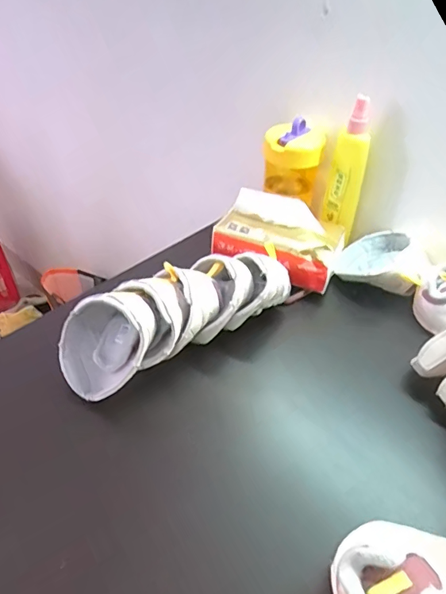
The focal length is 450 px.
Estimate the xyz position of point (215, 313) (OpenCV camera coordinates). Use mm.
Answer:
(-8, 18, 487)

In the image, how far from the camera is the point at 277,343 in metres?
0.52

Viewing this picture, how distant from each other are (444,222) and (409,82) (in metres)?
0.22

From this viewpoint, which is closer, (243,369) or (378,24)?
(243,369)

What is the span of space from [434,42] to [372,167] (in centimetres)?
22.1

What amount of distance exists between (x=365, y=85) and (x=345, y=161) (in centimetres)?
17.1

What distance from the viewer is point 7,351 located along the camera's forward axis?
1.594 feet

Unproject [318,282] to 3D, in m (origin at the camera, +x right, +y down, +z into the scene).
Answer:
(0.118, -0.017, 0.563)

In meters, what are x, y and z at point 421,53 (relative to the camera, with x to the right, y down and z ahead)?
(0.281, -0.346, 0.644)

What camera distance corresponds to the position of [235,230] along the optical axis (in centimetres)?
57.6

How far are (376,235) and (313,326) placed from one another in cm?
16.9

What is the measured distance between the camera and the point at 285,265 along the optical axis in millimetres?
563

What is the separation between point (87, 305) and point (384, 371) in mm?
325

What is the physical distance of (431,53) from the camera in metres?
0.65

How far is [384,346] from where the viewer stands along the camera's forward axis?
53.0 centimetres

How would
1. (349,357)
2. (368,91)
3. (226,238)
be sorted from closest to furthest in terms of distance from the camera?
(349,357) → (226,238) → (368,91)

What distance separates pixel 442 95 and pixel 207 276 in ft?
1.57

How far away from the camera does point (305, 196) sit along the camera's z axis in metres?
0.64

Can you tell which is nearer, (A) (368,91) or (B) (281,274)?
(B) (281,274)

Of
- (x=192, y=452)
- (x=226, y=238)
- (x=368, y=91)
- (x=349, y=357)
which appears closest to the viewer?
(x=192, y=452)

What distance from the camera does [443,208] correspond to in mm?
734

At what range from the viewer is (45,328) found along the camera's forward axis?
490mm

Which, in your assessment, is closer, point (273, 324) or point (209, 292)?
point (209, 292)
